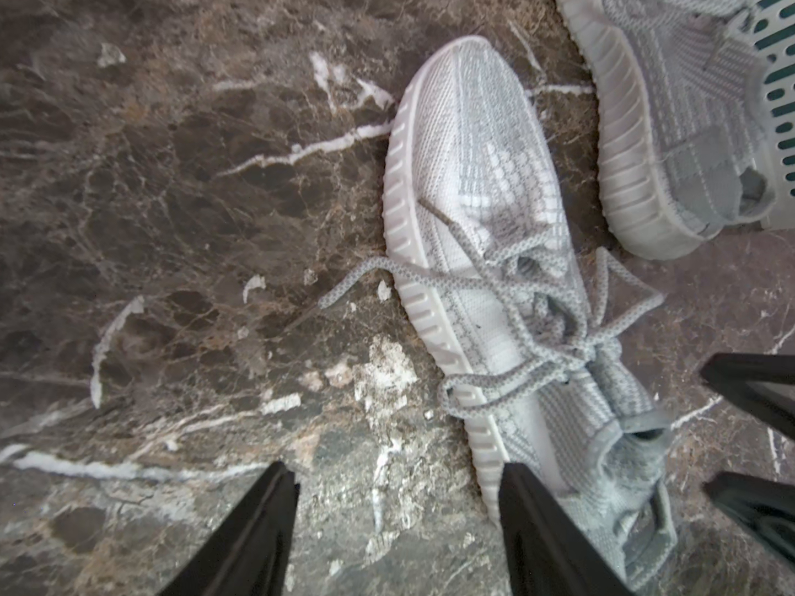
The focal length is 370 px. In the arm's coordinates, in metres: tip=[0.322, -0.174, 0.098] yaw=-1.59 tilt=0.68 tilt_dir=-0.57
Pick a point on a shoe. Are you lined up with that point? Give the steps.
Shoe: pixel (658, 30)
Where the gripper would land if lowered straight down: (327, 403)
Offset right in the picture ≈ 0.160 m
Offset up in the picture ≈ 0.178 m
Picture right, in the arm's axes = (cos(yaw), sin(yaw)) = (cos(-1.59), sin(-1.59)) = (-0.019, -1.000)
Picture up, in the arm's axes = (-sin(yaw), cos(yaw)) = (1.000, -0.019)
Move = offset right · picture right + offset up · picture up = 0.160 · (-0.019, -1.000) + 0.178 · (1.000, -0.019) = (0.175, -0.163) m
Target = tip + move = (0.322, -0.174) + (0.175, -0.163) = (0.497, -0.337) m
Distance to move = √(0.175² + (-0.163)²) = 0.239 m
Lined up (within 0.02 m)? 0.239 ≥ 0.02, so no
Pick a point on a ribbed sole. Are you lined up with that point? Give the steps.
Ribbed sole: pixel (639, 209)
Where the gripper would land if lowered straight down: (327, 403)
Offset right in the picture ≈ 0.174 m
Offset up in the picture ≈ 0.094 m
Picture right, in the arm's axes = (cos(yaw), sin(yaw)) = (cos(-1.59), sin(-1.59)) = (-0.019, -1.000)
Picture up, in the arm's axes = (-sin(yaw), cos(yaw)) = (1.000, -0.019)
Move = offset right · picture right + offset up · picture up = 0.174 · (-0.019, -1.000) + 0.094 · (1.000, -0.019) = (0.091, -0.176) m
Target = tip + move = (0.322, -0.174) + (0.091, -0.176) = (0.413, -0.350) m
Distance to move = √(0.091² + (-0.176)²) = 0.198 m
Lined up (within 0.02 m)? 0.198 ≥ 0.02, so no
